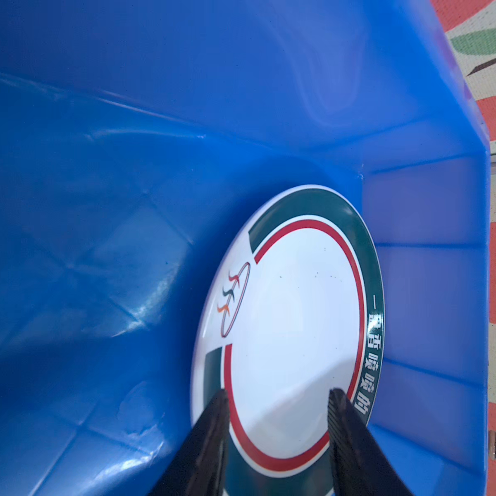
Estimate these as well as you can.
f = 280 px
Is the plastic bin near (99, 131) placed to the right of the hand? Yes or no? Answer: No.
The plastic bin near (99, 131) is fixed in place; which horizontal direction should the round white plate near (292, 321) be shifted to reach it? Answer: Left.
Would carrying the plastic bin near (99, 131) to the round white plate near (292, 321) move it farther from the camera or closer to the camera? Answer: Farther.
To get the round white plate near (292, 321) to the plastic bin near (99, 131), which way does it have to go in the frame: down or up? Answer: Up.
